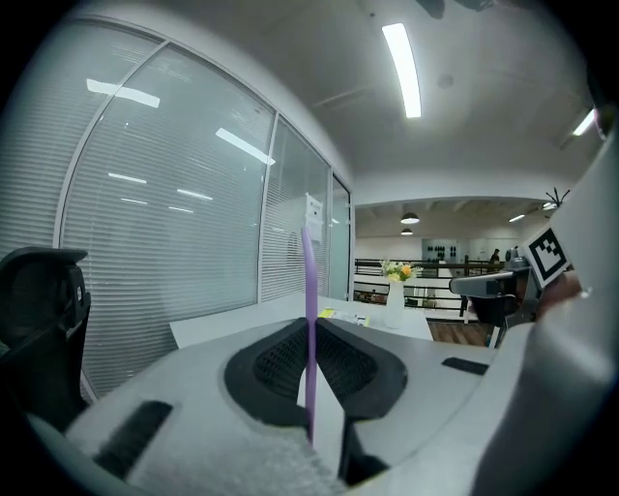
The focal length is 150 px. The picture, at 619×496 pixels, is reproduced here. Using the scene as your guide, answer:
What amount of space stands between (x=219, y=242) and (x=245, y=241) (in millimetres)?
175

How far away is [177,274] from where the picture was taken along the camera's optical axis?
561 millimetres

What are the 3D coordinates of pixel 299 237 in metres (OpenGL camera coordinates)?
(-0.090, 0.094, -1.365)

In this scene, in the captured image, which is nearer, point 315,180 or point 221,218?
point 221,218

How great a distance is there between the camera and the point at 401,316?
60.7cm

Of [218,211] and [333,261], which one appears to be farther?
[333,261]

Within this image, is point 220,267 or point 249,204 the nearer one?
point 220,267

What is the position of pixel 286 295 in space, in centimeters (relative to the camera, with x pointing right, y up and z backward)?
(-18.4, -40.2, -117.3)

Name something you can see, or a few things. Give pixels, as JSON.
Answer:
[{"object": "straw", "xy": [310, 292]}]

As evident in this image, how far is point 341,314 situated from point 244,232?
77.7 centimetres

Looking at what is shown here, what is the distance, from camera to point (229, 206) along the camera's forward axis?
798 millimetres

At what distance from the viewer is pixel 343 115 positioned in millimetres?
1946

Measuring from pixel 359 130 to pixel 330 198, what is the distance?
1641 mm

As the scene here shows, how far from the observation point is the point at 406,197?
7.577ft

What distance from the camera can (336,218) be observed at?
221.3 cm

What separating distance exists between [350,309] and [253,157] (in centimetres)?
124.5

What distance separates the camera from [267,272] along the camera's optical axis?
104.0 centimetres

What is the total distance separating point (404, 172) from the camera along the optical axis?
91.52 inches
